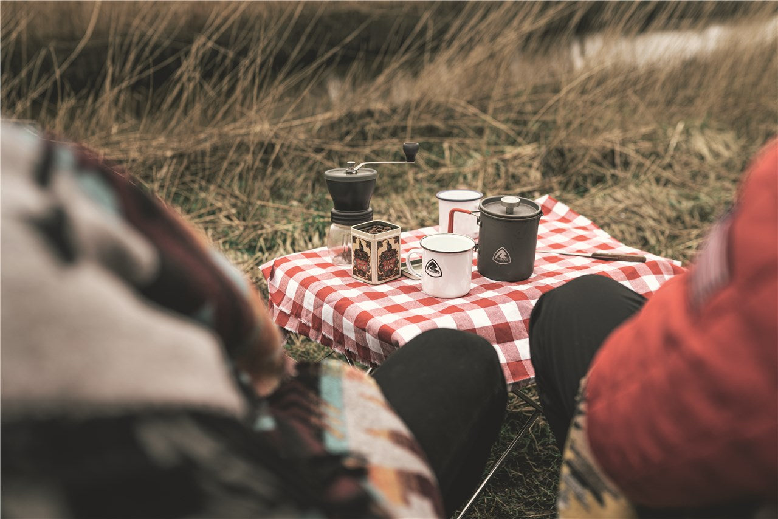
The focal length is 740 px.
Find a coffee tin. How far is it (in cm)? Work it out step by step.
Location: (375, 251)
Opposite edges: (375, 220), (375, 284)
Apparent size = 284 - 220 = 64 px
True size ~ 9.2 cm
Depth = focal length * true size / apparent size = 740 * 9.2 / 64 = 106.4 cm
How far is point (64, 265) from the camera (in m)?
0.502
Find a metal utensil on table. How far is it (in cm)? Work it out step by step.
Location: (599, 255)
Opposite edges: (536, 251), (645, 259)
Apparent size = sqrt((645 - 536)**2 + (259 - 251)**2) = 109 px
True size ~ 16.5 cm
Depth = focal length * true size / apparent size = 740 * 16.5 / 109 = 112.0 cm
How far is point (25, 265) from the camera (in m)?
0.495
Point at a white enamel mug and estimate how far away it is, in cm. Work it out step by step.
Location: (444, 264)
Opposite edges: (442, 233), (447, 298)
Apparent size = sqrt((447 - 442)**2 + (298 - 233)**2) = 65 px
True size ~ 9.0 cm
Depth = focal length * true size / apparent size = 740 * 9.0 / 65 = 102.5 cm
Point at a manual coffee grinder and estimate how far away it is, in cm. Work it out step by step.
Location: (354, 202)
Opposite edges: (327, 250), (405, 142)
Apparent size = sqrt((405 - 327)**2 + (250 - 142)**2) = 133 px
True size ~ 20.0 cm
Depth = focal length * true size / apparent size = 740 * 20.0 / 133 = 111.3 cm
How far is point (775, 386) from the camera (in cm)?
53.8
